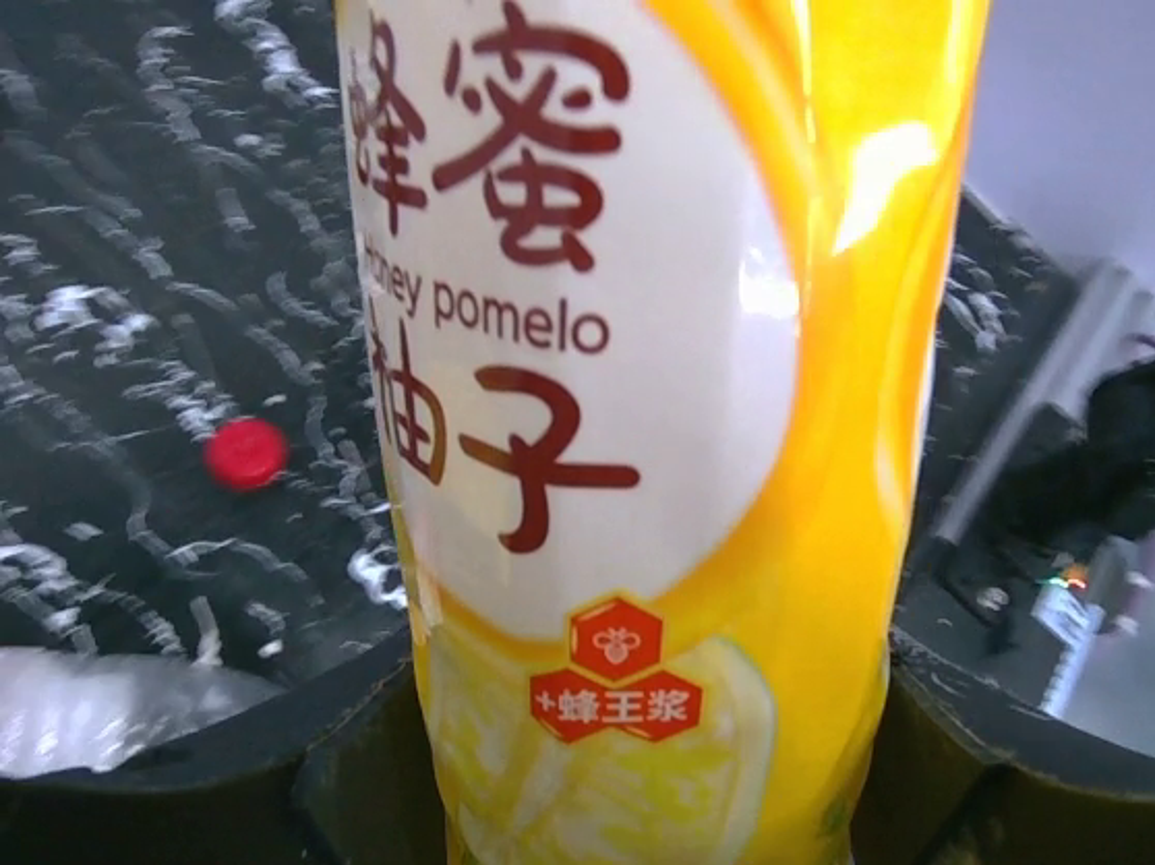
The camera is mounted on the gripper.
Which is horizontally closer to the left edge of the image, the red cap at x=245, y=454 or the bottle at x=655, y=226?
The red cap.
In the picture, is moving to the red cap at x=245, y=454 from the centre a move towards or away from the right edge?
Away from.
